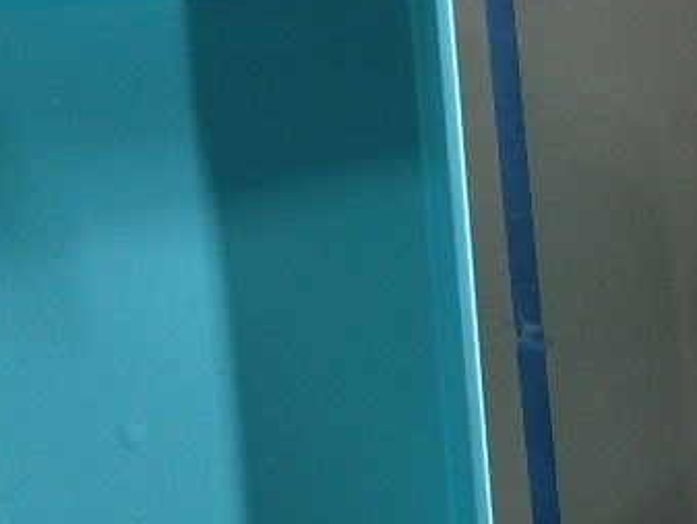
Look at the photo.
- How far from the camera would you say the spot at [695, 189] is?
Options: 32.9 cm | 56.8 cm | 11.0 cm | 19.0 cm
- 32.9 cm
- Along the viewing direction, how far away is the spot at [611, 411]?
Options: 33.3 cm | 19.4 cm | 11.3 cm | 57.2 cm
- 33.3 cm
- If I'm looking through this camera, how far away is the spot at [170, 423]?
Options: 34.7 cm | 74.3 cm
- 34.7 cm
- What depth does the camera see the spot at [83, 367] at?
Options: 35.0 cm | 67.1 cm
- 35.0 cm
